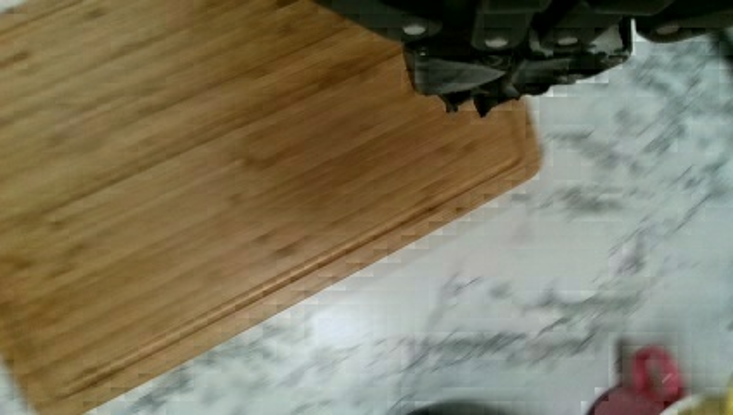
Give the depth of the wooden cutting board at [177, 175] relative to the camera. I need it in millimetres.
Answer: about 391 mm
